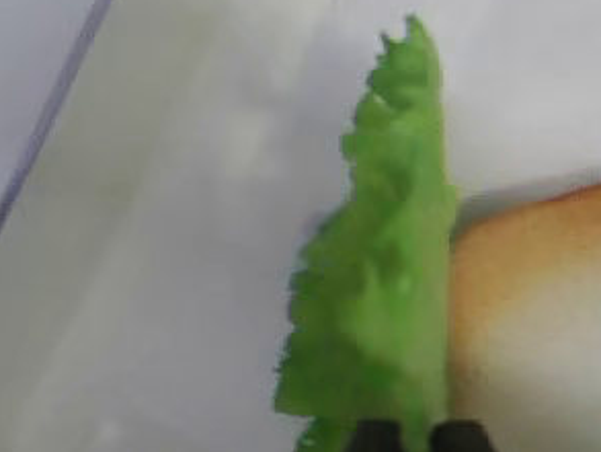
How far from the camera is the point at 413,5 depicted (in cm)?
19.3

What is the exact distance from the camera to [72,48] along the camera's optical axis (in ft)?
0.76

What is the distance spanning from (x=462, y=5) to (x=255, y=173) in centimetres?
5.4

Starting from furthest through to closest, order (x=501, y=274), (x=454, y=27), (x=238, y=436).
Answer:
(x=238, y=436) > (x=454, y=27) > (x=501, y=274)

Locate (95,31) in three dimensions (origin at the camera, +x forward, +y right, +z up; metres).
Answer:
(0.196, -0.038, 0.036)

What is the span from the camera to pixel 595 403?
0.16 m

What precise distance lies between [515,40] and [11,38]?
0.12 metres

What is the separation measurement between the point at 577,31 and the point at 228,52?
70 millimetres

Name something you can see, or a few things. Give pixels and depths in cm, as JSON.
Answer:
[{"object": "lettuce", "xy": [384, 239], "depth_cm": 13.3}]

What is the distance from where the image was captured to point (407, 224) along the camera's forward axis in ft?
0.43

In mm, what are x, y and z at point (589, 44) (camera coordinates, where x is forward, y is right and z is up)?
(179, 52, 33)

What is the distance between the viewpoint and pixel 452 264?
17.3cm

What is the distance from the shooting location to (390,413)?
0.13 metres

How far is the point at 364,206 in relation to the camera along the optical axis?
0.14 metres

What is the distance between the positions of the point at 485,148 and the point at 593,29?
0.096 ft

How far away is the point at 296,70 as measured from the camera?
0.666ft

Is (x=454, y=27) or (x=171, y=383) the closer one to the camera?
(x=454, y=27)

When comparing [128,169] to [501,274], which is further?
[128,169]
